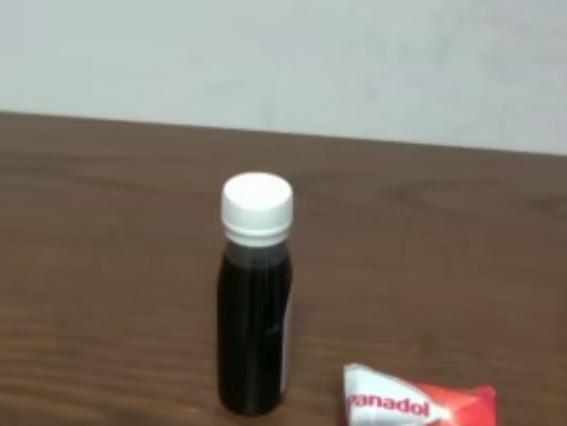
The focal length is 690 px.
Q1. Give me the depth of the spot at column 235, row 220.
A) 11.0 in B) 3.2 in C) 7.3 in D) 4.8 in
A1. A

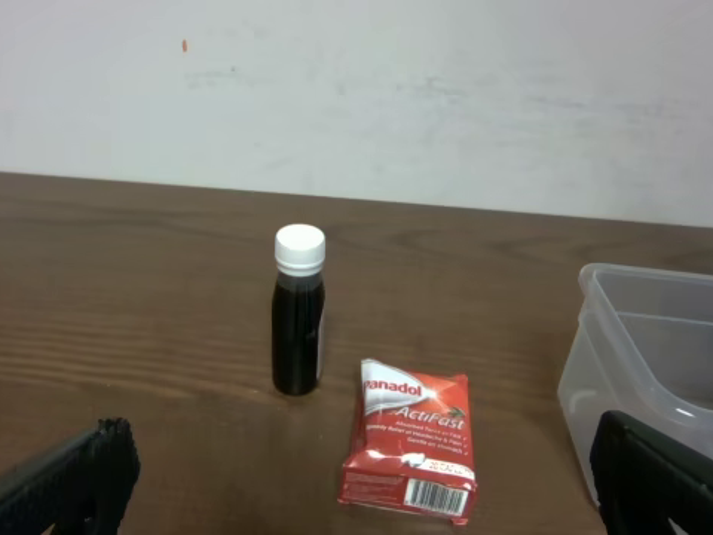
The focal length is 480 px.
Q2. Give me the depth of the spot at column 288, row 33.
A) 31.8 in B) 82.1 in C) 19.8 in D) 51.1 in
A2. C

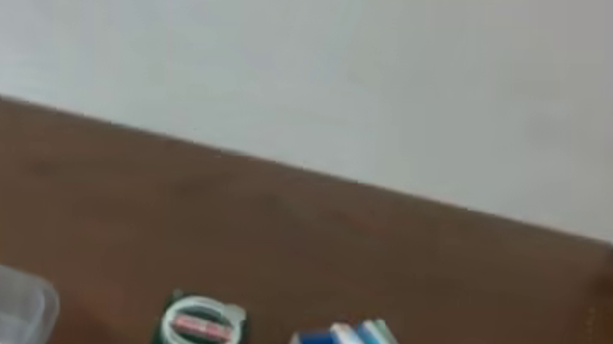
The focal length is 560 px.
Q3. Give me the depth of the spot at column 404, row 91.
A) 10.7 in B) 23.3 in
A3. B

